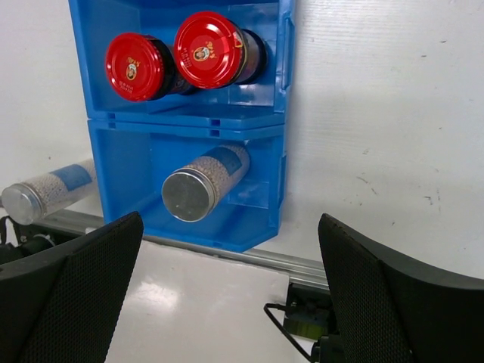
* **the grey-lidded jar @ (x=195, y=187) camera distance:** 30.6 cm
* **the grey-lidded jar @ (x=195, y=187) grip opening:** 5.4 cm
